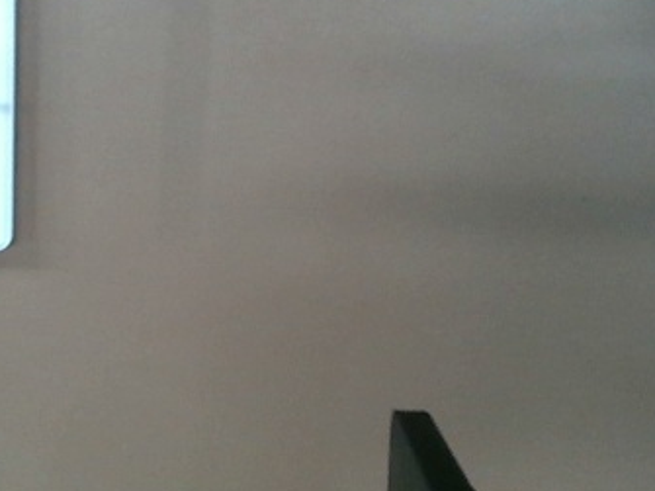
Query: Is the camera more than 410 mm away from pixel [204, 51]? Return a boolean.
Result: True
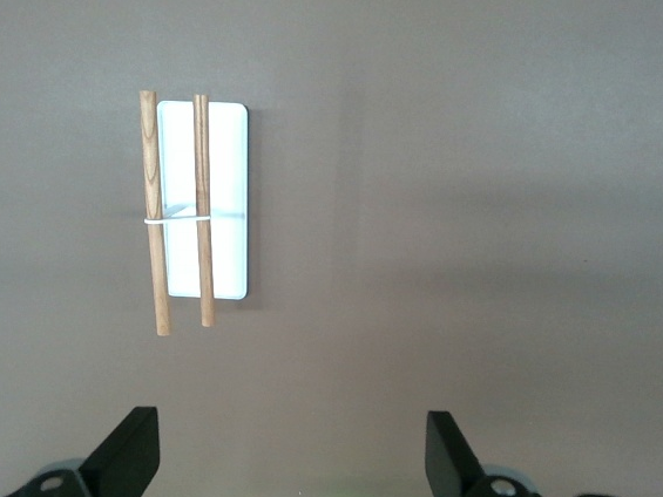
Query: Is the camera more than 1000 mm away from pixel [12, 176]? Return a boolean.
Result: False
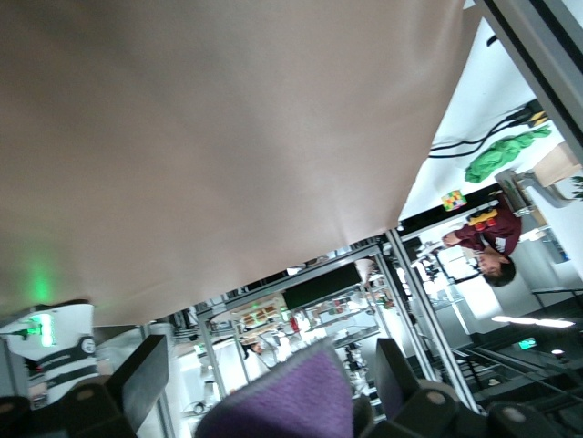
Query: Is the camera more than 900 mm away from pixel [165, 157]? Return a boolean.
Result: False
